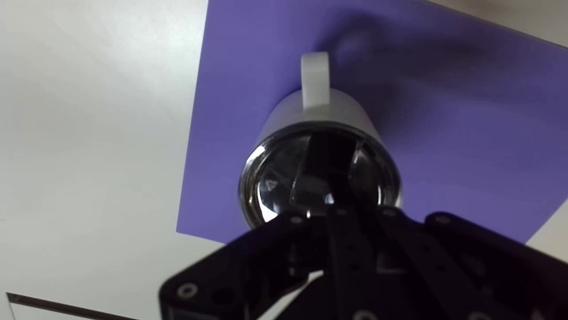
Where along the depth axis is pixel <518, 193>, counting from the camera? 28.6 centimeters.
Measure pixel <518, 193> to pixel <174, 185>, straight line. 30.9 centimeters.
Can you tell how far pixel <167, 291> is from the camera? 8.3 centimeters.
